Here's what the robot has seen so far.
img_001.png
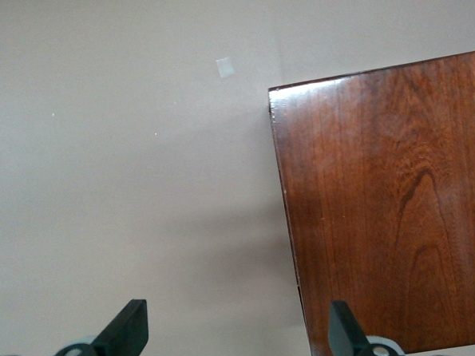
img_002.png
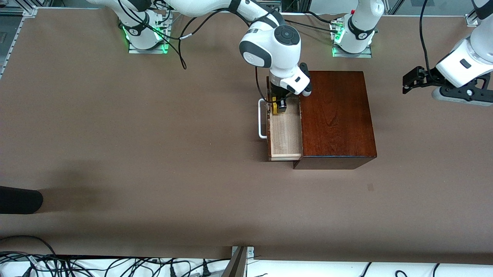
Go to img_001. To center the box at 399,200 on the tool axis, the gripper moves 168 mm to the right and 40 mm up.
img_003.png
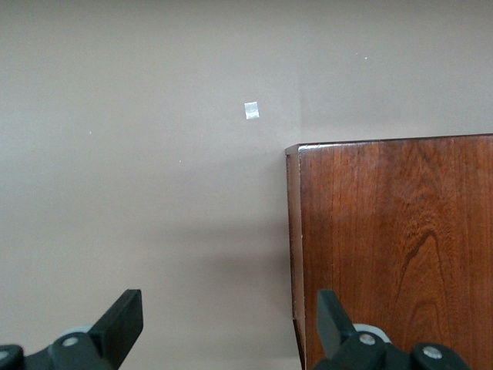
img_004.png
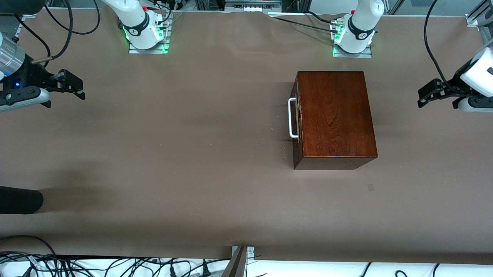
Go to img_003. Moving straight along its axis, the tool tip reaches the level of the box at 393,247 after 197 mm.
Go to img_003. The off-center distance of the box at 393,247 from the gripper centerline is 186 mm to the right.
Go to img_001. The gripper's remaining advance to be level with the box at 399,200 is 183 mm.
